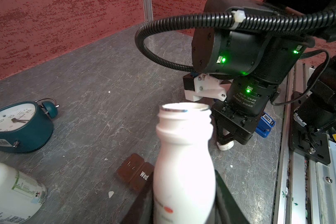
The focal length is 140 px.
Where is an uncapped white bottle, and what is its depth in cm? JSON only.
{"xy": [183, 148], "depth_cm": 6.4}
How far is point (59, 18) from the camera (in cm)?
47.0
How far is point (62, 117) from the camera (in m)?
0.323
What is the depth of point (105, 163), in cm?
25.9
